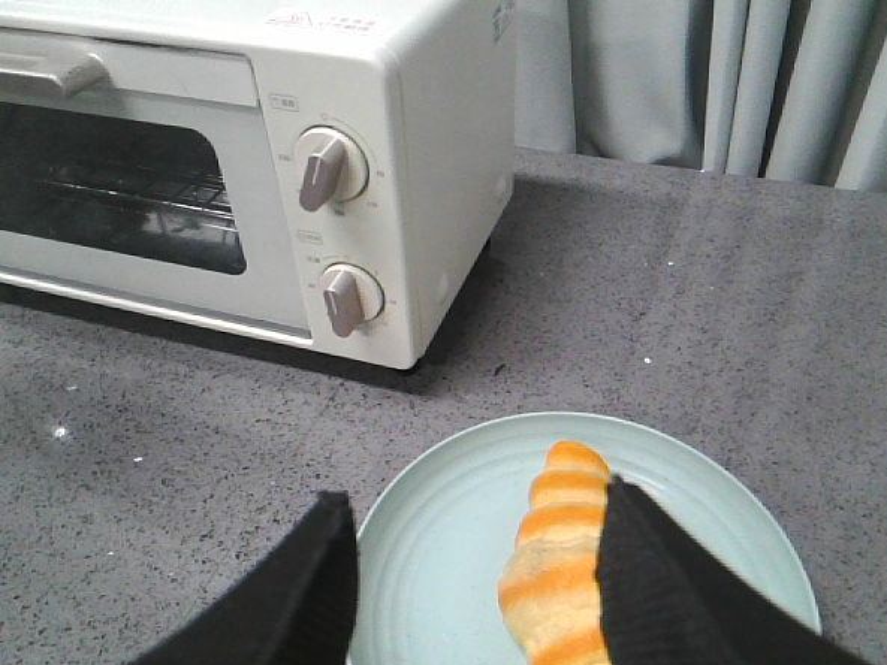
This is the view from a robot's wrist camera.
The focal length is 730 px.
measured fingertip distance to the bread:
19.5 cm
the pale blue plate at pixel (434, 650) side relative to gripper (left/right):
Left
the pale blue plate forward offset from the fingertips along the tool axis:
14.9 cm
Up/down to aim the fingers at the pale blue plate (camera frame):
Down
